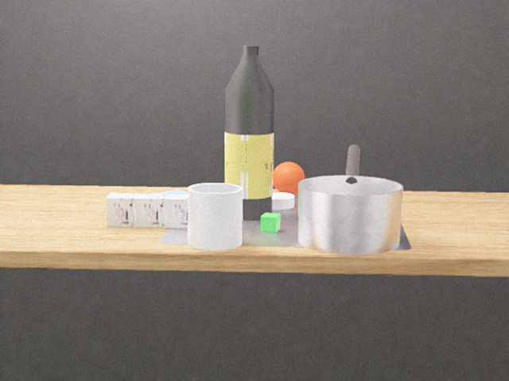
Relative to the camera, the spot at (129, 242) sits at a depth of 1.43m.
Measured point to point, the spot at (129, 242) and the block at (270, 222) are 0.24m apart.
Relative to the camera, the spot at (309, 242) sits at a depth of 1.40m.
